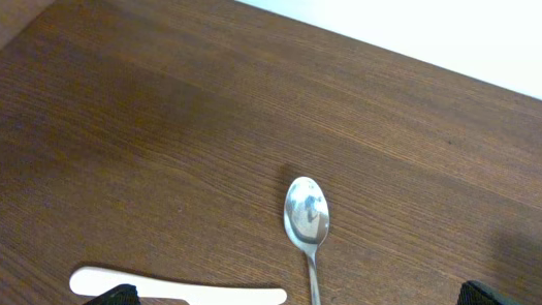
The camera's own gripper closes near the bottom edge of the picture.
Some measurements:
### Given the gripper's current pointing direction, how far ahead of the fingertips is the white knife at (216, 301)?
0.134 m

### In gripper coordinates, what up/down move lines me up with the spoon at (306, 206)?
down 0.076 m

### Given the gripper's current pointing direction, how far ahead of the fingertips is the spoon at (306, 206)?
0.186 m

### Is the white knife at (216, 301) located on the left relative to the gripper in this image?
yep

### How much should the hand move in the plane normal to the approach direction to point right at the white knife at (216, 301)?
left 0.070 m, down 0.137 m

